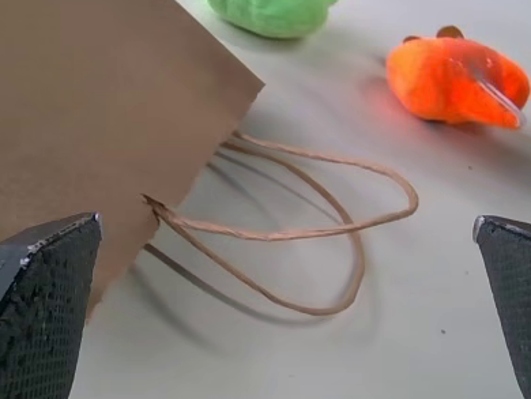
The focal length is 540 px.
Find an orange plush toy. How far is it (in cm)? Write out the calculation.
Pixel: (449, 79)
Endpoints: (386, 70), (529, 82)
Apparent span = √((529 - 386)² + (82 - 70)²) = 144 px
Real span ≈ 9.6 cm
Depth = focal length × real span / apparent span = 540 × 9.6 / 144 = 36.0 cm
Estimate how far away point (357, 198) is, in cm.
28.1
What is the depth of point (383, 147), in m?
0.323
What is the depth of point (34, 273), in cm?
7.3
